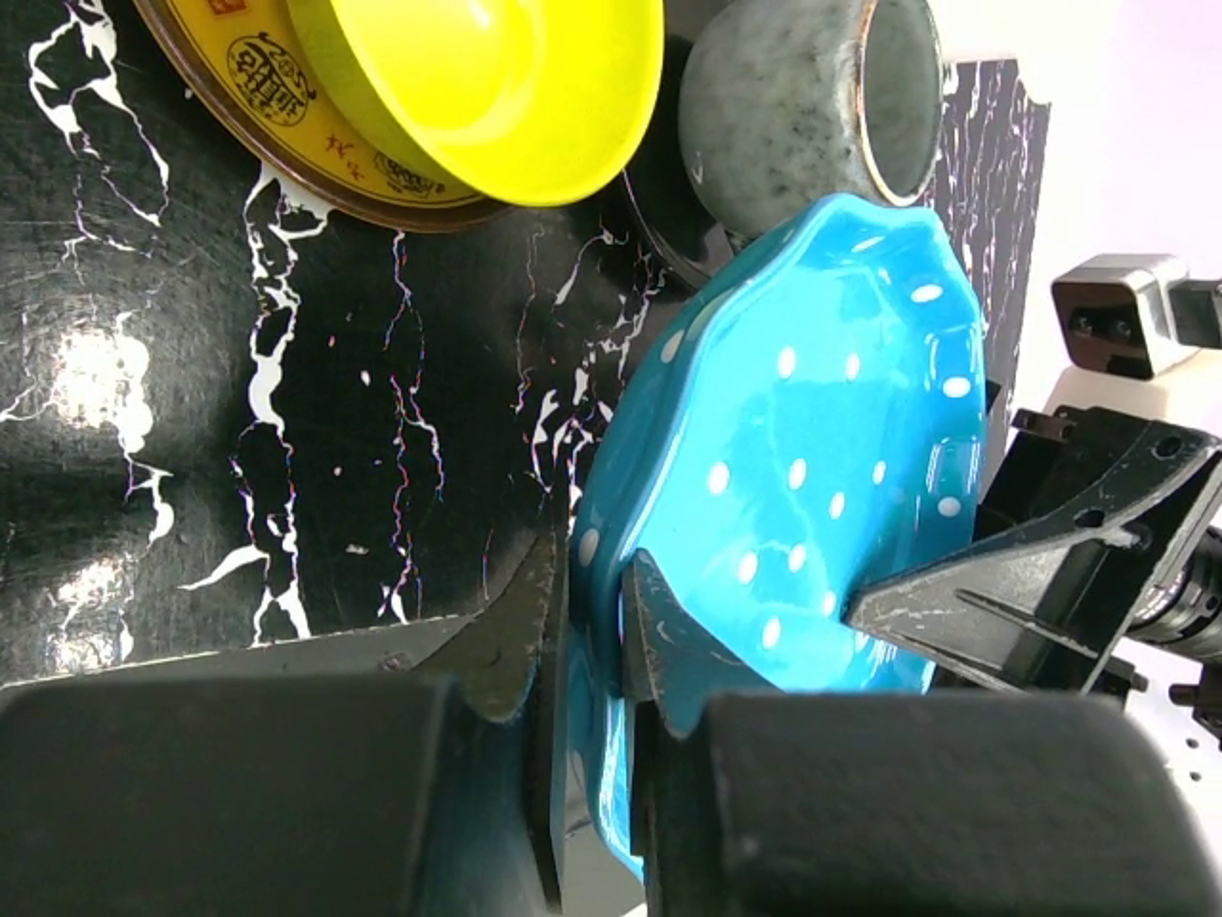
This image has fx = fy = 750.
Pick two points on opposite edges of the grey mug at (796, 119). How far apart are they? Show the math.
True size ≈ 10.8 cm
Edges: (680, 119), (940, 119)
Apparent size = 940 - 680 = 260 px
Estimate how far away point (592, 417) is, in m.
0.305
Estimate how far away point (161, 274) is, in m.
0.186
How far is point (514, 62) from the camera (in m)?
0.236
